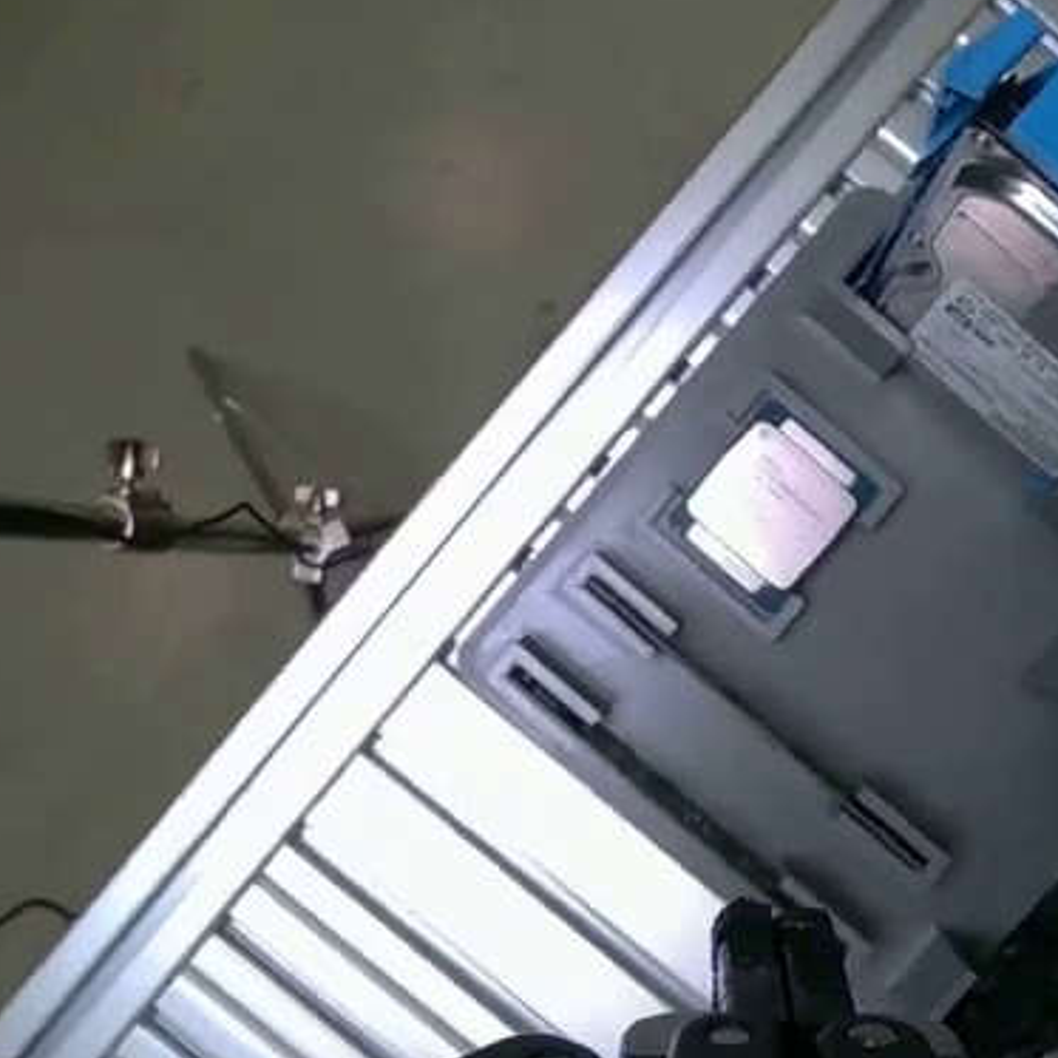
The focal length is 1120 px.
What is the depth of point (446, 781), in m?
0.371
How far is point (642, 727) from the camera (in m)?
0.358
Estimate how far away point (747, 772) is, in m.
0.357
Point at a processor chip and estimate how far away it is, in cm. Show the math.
Position in the image: (772, 506)
Opposite edges: (719, 563), (824, 448)
Size in pixels = sqrt((824 - 719)**2 + (563 - 448)**2) = 156 px
Physical size ~ 4.8 cm
Depth = focal length * physical size / size in pixels = 1120 * 4.8 / 156 = 34.5 cm
